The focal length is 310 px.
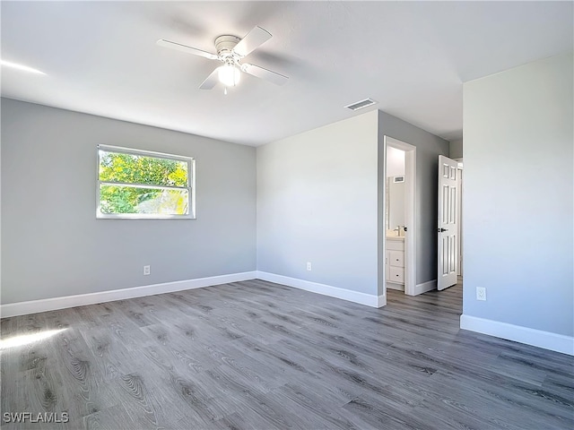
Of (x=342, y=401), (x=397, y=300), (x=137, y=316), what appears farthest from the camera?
(x=397, y=300)

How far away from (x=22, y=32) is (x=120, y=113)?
174cm

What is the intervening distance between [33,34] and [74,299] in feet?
9.71

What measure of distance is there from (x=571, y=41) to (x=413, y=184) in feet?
7.75

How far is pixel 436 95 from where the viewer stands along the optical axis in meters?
3.31

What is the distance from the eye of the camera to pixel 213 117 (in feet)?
13.3

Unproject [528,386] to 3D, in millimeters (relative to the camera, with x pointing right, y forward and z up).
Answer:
(1555, 1980, -1105)

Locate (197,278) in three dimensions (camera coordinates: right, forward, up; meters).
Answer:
(-1.43, 4.94, -1.01)

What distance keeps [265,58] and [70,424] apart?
275cm

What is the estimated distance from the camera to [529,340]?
2621 millimetres

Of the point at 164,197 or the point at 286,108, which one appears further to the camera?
the point at 164,197

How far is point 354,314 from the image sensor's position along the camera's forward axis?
3486mm

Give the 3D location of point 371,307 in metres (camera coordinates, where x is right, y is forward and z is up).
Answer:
(1.04, 3.77, -1.14)

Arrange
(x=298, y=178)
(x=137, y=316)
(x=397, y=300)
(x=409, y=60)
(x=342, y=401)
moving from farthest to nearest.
(x=298, y=178) > (x=397, y=300) > (x=137, y=316) > (x=409, y=60) > (x=342, y=401)

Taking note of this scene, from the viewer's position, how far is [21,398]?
1836 millimetres

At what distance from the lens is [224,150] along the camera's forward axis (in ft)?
17.4

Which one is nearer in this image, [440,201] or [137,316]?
[137,316]

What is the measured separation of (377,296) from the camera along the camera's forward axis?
3779 mm

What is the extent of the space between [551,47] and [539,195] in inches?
45.6

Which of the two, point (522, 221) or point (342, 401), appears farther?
point (522, 221)

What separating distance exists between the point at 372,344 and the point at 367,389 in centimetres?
75

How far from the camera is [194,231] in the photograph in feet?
16.1

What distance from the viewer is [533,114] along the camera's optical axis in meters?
2.63
